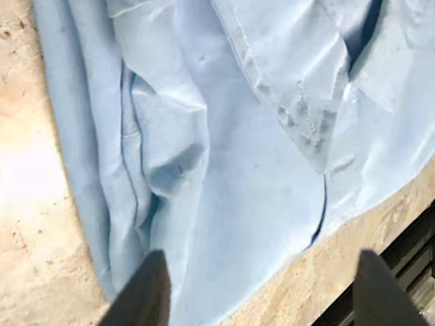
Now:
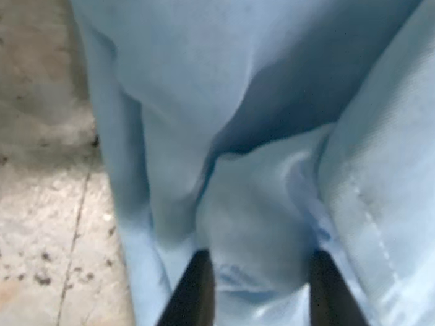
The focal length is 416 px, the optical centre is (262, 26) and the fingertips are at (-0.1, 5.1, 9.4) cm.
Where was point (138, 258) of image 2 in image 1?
[43, 4]
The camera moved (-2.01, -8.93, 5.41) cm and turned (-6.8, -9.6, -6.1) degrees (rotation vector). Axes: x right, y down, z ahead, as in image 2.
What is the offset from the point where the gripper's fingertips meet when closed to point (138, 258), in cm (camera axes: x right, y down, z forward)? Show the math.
Same point in image 1: (43, 4)
Lens distortion: small
Without the rotation = (43, 4) rotated by (6.8, 9.6, 6.1) degrees = (129, -61)
Disparity in y = -61 - 258 = -319 px
Pixels from centre = -61 - 26 = -87 px
Depth = (focal length × move down - pixels from centre × move ahead) / disparity = (416 × (-8.93) - (-87) × 5.41) / (-319) = (-3714.88 - (-470.67)) / (-319) = -3244.21 / (-319) = 10.2 cm
Right of the camera ≈ -3.0 cm
Down from the camera ≈ 5.3 cm
Offset = (right, down, depth) - fingertips = (-3.0, 5.3, 10.2) - (-0.1, 5.1, 9.4) = (-2.9, 0.2, 0.8) cm
Between the fingers? maybe
